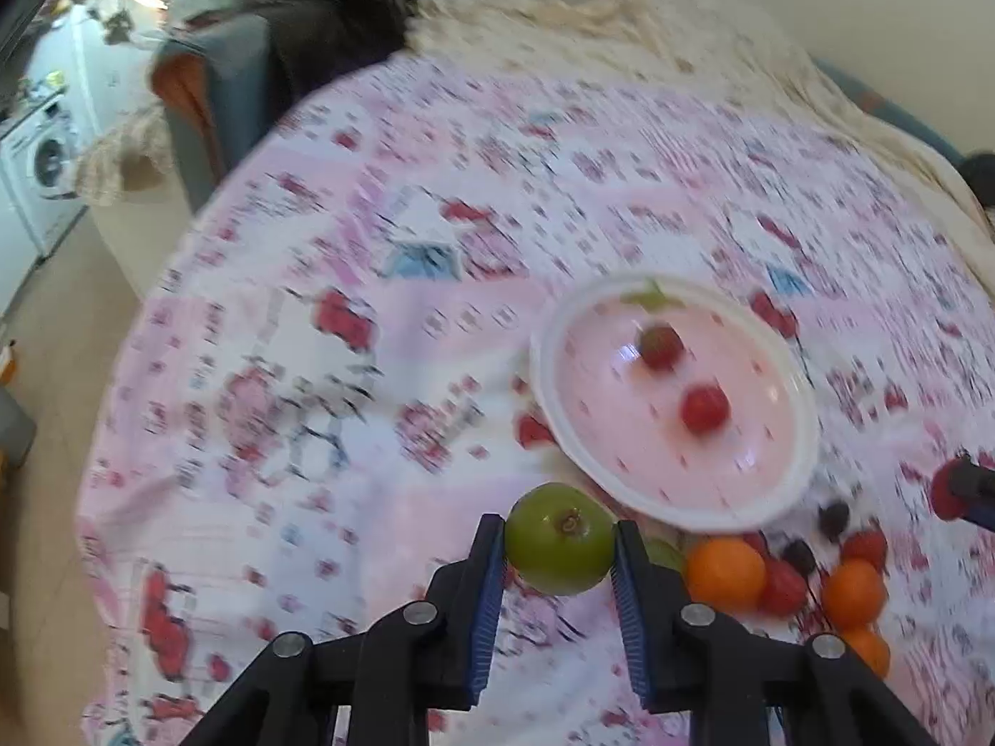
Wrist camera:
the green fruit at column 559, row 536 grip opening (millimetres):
29
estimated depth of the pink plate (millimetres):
270
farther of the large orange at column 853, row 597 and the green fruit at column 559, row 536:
large orange
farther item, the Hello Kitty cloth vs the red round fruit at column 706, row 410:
red round fruit
